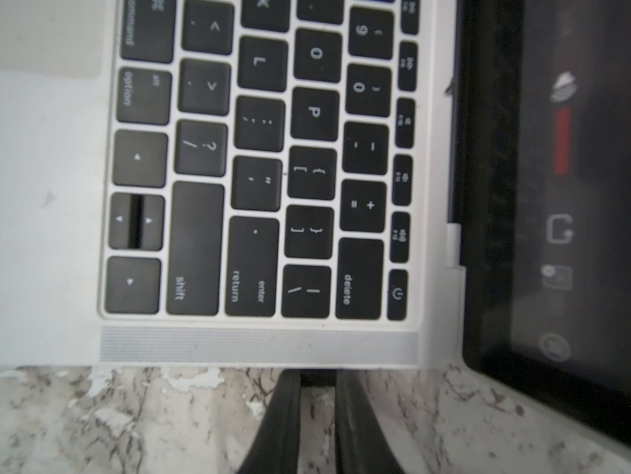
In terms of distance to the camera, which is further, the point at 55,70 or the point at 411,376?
the point at 411,376

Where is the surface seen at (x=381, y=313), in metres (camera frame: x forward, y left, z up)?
(0.092, -0.023, -0.025)

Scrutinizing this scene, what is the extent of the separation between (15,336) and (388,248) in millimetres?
118

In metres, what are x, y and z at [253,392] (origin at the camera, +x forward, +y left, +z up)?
(0.096, 0.023, -0.053)

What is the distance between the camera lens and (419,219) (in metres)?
0.093

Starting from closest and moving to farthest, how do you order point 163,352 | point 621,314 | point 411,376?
point 621,314 → point 163,352 → point 411,376

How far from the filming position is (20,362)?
0.254ft

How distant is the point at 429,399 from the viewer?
0.103 m

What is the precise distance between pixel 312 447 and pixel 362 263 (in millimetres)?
67

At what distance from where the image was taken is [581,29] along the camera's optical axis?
0.068m

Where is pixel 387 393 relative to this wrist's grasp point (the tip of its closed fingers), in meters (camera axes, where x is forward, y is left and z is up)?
(0.007, -0.024, -0.005)

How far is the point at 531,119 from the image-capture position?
0.251 feet

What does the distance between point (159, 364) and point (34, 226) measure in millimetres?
54

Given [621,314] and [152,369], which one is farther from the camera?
[152,369]

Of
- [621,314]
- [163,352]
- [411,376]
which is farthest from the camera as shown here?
[411,376]

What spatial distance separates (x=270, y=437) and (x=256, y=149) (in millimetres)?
75

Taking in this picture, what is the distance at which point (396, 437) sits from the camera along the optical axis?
0.333 feet

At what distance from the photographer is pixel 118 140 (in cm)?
8.0

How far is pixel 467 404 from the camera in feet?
0.344

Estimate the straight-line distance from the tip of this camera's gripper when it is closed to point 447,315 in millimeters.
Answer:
50

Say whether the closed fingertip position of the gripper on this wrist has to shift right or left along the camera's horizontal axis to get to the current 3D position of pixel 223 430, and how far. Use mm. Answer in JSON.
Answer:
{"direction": "left", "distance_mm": 36}

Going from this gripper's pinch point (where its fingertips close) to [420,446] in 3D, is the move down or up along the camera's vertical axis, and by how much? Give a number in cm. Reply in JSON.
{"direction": "down", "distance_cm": 2.4}

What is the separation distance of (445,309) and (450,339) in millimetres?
10

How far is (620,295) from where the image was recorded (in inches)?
2.44

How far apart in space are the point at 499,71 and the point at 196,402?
0.145 metres

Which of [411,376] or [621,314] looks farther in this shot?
[411,376]

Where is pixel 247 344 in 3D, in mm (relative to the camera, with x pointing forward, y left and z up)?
(86, 22, -33)
